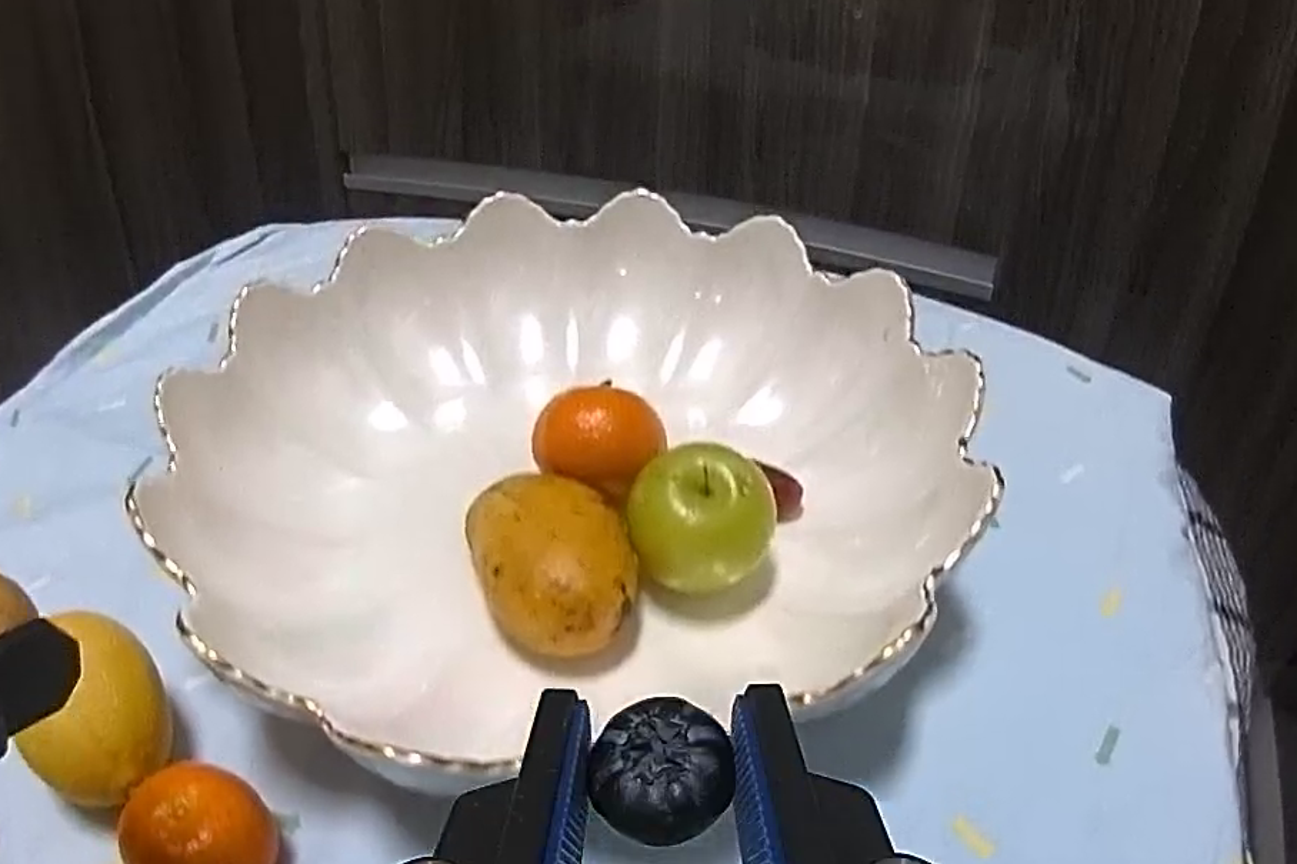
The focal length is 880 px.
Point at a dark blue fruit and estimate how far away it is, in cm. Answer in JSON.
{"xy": [659, 770], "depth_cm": 11.0}
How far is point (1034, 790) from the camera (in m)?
0.237
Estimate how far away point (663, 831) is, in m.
0.109
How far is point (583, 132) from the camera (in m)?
0.662
